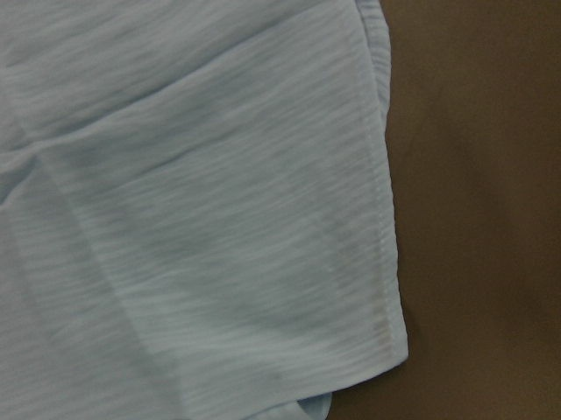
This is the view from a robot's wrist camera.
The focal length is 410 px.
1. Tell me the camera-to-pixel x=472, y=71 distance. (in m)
0.167 metres
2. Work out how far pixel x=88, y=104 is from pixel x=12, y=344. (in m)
0.114 metres
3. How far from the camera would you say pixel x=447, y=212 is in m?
0.166 metres
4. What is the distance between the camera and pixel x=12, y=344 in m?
0.183 metres
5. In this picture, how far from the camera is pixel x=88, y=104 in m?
0.181 metres
